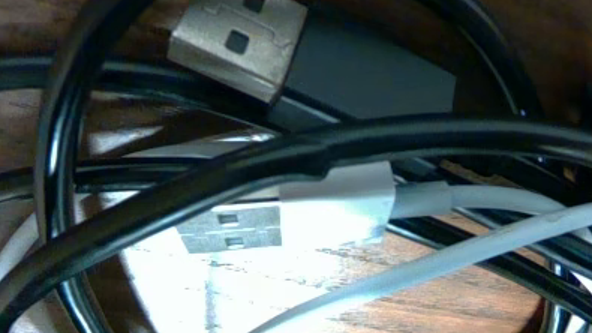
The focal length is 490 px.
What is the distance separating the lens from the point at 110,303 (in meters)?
0.092

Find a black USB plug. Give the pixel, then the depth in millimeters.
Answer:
(270, 48), 66 millimeters

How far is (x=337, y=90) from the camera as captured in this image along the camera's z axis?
70mm

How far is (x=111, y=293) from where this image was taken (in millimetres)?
91

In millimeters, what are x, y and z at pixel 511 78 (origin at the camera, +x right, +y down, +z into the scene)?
(32, -13, 70)

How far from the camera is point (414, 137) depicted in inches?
2.18

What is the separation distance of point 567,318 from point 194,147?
0.085m

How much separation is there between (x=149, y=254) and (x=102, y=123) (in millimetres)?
25

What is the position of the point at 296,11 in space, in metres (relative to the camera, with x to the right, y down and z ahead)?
(0.000, -0.020, 0.064)

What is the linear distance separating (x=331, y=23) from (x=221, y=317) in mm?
61

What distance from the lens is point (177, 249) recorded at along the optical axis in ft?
0.287

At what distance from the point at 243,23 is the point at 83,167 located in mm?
32

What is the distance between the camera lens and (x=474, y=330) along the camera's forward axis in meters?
0.105

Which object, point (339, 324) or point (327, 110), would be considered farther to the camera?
point (339, 324)

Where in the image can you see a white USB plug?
(270,219)

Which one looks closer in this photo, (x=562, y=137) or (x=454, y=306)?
(x=562, y=137)

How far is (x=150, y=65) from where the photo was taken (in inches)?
2.68

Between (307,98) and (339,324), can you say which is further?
(339,324)

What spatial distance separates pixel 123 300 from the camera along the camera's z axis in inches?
3.64
